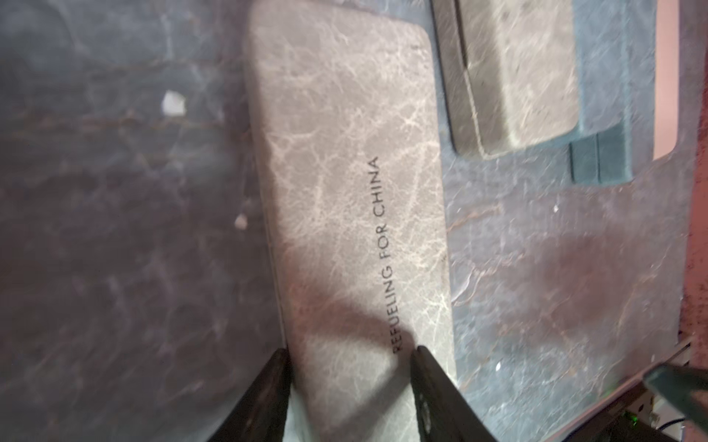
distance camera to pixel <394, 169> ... 0.09 m
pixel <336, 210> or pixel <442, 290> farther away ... pixel <442, 290>
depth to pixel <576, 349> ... 0.23 m
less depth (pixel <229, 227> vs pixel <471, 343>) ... pixel <229, 227>
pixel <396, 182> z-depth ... 0.09 m
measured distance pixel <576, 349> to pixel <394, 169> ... 0.28 m
